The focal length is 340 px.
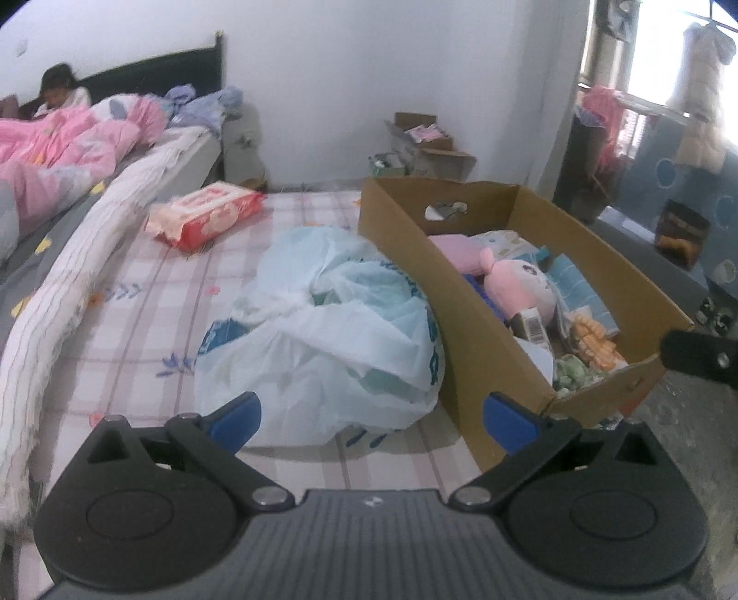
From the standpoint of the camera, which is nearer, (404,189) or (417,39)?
(404,189)

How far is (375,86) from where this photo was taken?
1.665m

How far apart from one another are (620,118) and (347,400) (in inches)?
109.67

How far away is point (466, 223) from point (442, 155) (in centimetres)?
129.2

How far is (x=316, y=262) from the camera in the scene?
292 millimetres

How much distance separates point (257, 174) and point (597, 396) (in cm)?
205.2

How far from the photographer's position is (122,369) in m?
0.294

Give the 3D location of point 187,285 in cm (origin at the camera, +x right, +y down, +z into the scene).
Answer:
(-24.9, -3.7, 41.3)

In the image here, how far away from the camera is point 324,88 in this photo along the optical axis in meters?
1.616

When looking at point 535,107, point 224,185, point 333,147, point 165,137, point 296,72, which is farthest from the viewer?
point 333,147

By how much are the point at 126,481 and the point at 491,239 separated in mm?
555

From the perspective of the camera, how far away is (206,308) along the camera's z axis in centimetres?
38.5

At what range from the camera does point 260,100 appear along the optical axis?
157.2 cm

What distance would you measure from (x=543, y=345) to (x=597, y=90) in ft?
8.451

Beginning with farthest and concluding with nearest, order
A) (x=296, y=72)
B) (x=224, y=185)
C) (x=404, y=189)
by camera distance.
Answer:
(x=296, y=72) → (x=224, y=185) → (x=404, y=189)

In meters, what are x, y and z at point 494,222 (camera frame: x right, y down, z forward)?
(0.212, -0.158, 0.560)

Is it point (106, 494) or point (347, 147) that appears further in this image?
point (347, 147)

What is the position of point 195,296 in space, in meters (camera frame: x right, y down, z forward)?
(-0.226, -0.022, 0.399)

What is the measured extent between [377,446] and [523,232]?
17.58 inches

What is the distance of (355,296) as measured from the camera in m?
0.266

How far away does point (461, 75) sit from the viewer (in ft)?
5.010

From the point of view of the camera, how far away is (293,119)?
1.696m

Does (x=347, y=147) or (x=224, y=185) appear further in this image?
(x=347, y=147)
